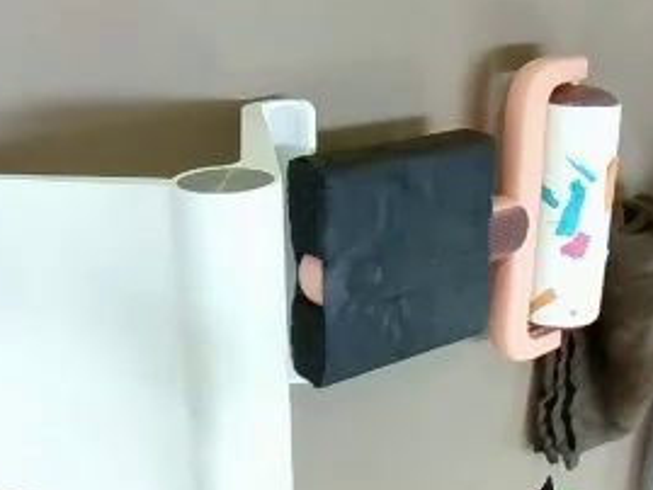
Query: How much distance separates the camera from the lint roller at (576, 204)?
Result: about 36.3 centimetres
Query: How much distance separates the camera from the white stand at (98, 352)?
Result: about 22.7 centimetres
Query: How much distance separates the camera from the spot at pixel (469, 144)?
Result: about 31.1 centimetres
Query: How much distance separates the camera from the spot at pixel (311, 78)?
Result: about 31.1 centimetres
Query: How much distance separates the camera from the spot at pixel (644, 452)?
Result: about 57.9 centimetres
Query: How much distance separates the camera from the spot at pixel (506, 255)?
Result: about 36.9 centimetres
